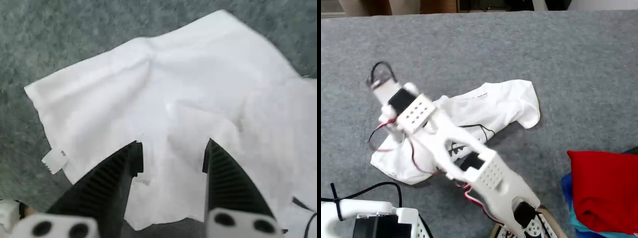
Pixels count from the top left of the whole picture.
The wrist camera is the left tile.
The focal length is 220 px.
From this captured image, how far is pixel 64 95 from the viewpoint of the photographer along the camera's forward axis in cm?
17.3

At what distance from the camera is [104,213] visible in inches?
3.28

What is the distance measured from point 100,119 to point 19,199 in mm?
115

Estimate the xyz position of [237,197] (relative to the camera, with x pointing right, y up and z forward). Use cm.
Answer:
(3.1, -3.2, 8.7)

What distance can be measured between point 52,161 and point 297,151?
196 millimetres

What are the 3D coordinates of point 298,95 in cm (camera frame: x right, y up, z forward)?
(10.0, 1.4, 15.8)

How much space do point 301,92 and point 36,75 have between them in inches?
7.55

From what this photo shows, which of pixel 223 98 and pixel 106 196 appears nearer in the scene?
pixel 106 196

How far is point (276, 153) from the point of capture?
0.564ft

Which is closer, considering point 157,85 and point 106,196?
point 106,196

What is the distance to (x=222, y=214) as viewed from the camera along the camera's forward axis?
7.8 cm

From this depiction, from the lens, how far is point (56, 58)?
16.5 cm

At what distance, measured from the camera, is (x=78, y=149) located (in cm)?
18.7

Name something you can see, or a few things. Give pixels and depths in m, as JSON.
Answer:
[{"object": "small tag", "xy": [54, 159], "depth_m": 0.191}, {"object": "white shirt", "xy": [187, 84], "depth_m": 0.165}]

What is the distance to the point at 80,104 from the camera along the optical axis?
175mm

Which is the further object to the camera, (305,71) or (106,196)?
(305,71)

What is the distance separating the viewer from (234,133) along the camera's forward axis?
0.169 metres

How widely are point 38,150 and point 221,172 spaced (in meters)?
0.156
